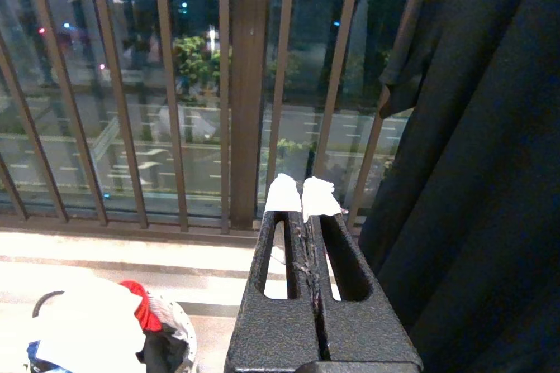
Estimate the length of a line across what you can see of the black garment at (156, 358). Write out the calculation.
Actual span ≈ 9.9 cm
Opposite edges: (137, 353), (178, 365)
Apparent span = √((178 - 137)² + (365 - 353)²) = 43 px
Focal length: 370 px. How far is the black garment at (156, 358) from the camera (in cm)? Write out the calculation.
Distance = focal length × actual span / apparent span = 370 × 9.9 / 43 = 85.2 cm
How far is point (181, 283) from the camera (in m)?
1.15
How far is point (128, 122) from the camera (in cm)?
96.6
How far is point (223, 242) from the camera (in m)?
1.15
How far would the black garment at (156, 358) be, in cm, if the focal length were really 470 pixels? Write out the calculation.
Distance = focal length × actual span / apparent span = 470 × 9.9 / 43 = 108.2 cm
